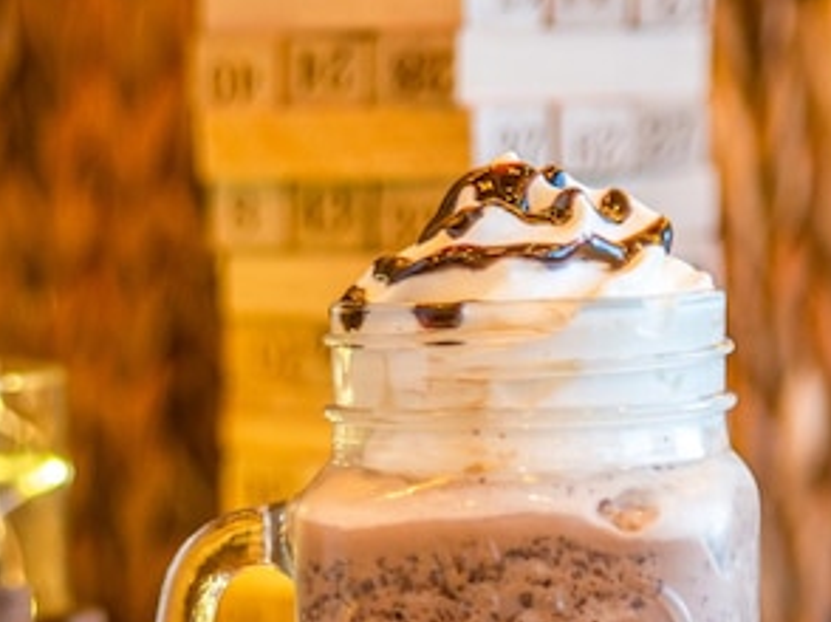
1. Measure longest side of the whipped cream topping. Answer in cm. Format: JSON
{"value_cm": 5.6}
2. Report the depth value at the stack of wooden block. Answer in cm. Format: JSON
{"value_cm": 102.4}
